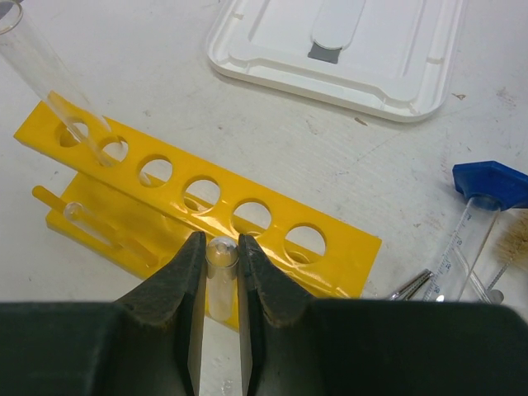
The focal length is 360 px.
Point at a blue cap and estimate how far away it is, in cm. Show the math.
Pixel: (485, 179)
Edges: (490, 198), (502, 164)
Apparent size = sqrt((502 - 490)^2 + (198 - 164)^2) = 36 px
Real size ≈ 2.5 cm
Distance = focal length * real size / apparent size = 360 * 2.5 / 36 = 25.0 cm
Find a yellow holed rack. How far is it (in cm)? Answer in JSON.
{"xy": [128, 224], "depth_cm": 27.6}
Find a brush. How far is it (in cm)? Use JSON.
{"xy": [524, 241], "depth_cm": 25.4}
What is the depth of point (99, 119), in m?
0.21
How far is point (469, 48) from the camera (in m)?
0.33
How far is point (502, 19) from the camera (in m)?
0.34
